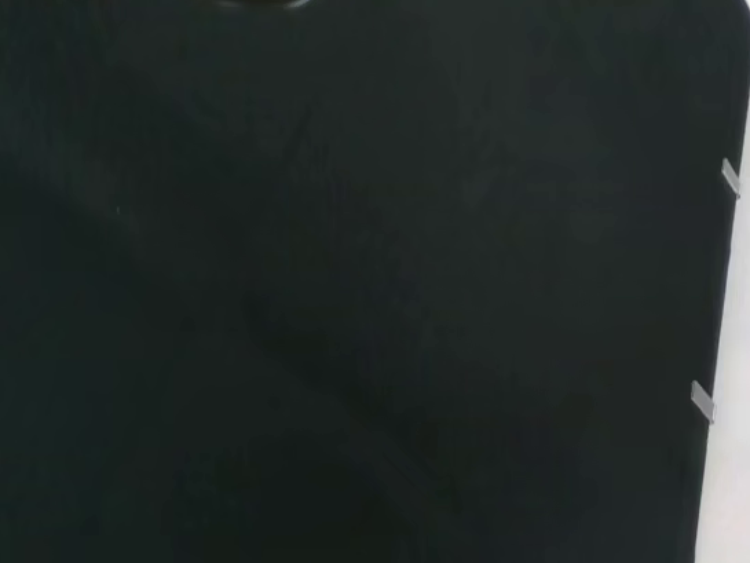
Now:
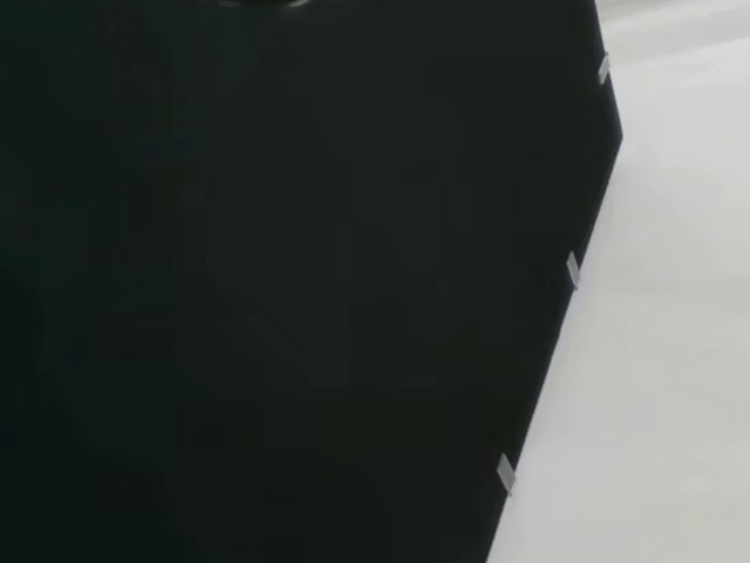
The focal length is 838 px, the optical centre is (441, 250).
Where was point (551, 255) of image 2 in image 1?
[702, 168]
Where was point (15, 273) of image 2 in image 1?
[151, 282]
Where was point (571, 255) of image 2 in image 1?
[726, 162]
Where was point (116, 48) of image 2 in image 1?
[196, 48]
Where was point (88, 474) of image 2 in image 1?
[267, 463]
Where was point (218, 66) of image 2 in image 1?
[301, 44]
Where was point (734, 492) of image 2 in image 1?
out of view
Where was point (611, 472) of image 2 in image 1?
out of view
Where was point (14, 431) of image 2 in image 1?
[185, 433]
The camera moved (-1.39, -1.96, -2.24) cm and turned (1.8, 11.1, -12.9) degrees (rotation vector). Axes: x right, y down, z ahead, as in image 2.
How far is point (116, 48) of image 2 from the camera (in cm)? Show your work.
Match in image 1: (196, 48)
Lens distortion: small
With the camera's turn undone = (196, 48) rotated by (-1.8, -11.1, 12.9) degrees = (65, -10)
Disparity in y = -10 - 48 = -58 px
Pixels from centre = -10 - 250 = -260 px
Depth = (focal length * move down - pixels from centre * move ahead) / disparity = (838 * (-1.96) - (-260) * (-2.24)) / (-58) = (-1642.48 - 582.4) / (-58) = -2224.88 / (-58) = 38.4 cm
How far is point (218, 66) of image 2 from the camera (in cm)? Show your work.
Match in image 1: (301, 44)
Lens distortion: small
With the camera's turn undone = (301, 44) rotated by (-1.8, -11.1, 12.9) degrees = (180, 17)
Disparity in y = 17 - 66 = -49 px
Pixels from centre = 17 - 250 = -233 px
Depth = (focal length * move down - pixels from centre * move ahead) / disparity = (838 * (-1.96) - (-233) * (-2.24)) / (-49) = (-1642.48 - 521.92) / (-49) = -2164.4 / (-49) = 44.2 cm
